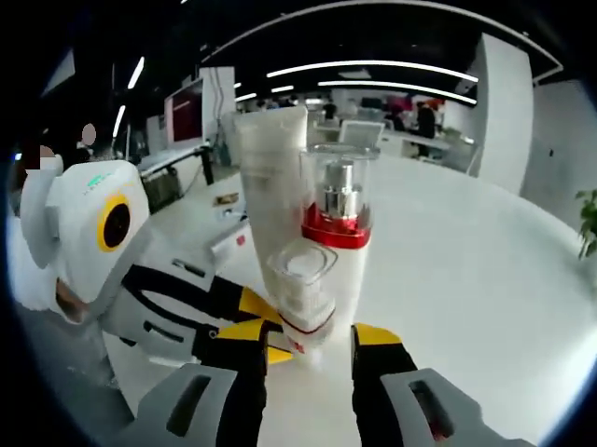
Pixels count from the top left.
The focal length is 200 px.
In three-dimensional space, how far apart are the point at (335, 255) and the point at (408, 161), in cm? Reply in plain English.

The real-world distance between the point at (335, 255) and the point at (408, 161) is approximately 88.0 cm.

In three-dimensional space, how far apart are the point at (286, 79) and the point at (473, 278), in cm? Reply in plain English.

The real-world distance between the point at (286, 79) and the point at (473, 278) is approximately 459.4 cm.

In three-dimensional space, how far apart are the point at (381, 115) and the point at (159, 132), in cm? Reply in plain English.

The real-world distance between the point at (381, 115) and the point at (159, 132) is approximately 461.2 cm.

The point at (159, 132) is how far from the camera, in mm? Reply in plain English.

Measured from the camera, the point at (159, 132) is 2932 mm away.

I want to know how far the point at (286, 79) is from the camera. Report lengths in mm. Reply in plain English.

Along the camera's viewing axis, the point at (286, 79) is 3263 mm out.

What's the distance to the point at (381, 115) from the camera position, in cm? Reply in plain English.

The depth of the point at (381, 115) is 304.1 cm.

